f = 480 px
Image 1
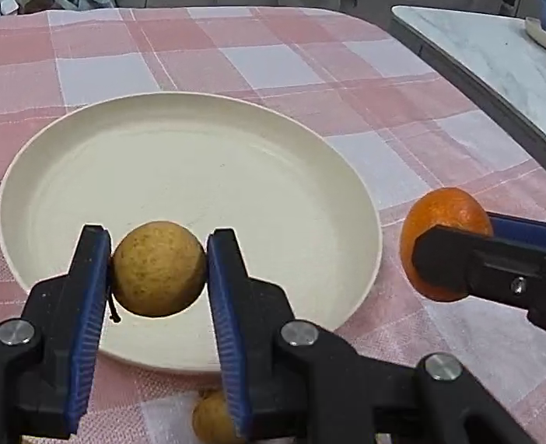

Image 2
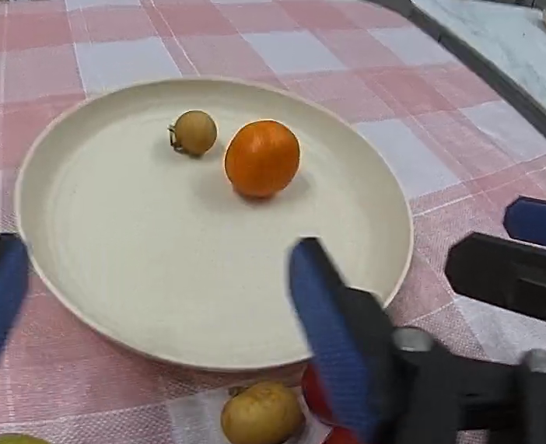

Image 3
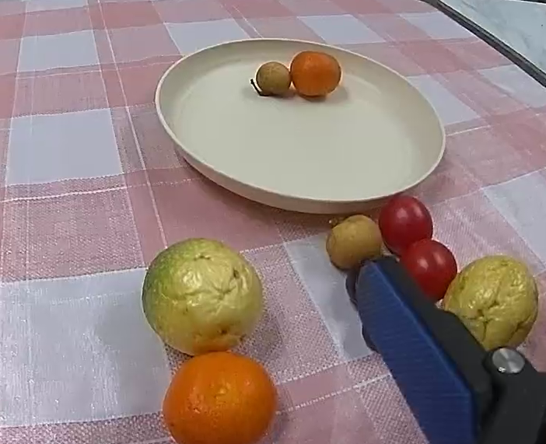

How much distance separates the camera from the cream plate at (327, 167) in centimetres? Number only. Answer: 30.3
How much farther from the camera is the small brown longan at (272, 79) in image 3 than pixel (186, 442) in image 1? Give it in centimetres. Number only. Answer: 16.6
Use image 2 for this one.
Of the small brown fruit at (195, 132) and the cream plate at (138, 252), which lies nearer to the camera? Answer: cream plate
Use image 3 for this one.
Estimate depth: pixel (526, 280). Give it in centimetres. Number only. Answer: 19.3
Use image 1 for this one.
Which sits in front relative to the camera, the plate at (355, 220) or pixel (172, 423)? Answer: pixel (172, 423)
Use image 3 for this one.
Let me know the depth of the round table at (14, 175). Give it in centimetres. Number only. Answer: 25.9
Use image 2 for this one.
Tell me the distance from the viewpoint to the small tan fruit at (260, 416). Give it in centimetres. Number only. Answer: 15.9
